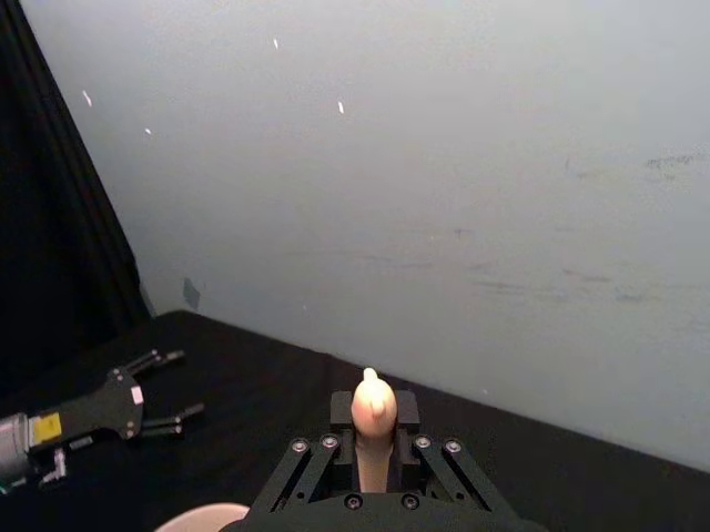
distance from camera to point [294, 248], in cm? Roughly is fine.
63 cm

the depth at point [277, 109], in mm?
541 mm

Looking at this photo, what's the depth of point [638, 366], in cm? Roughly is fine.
40 cm

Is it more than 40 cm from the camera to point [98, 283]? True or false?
true

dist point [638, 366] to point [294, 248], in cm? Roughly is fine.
44 cm

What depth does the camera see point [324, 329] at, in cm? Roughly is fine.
67 cm

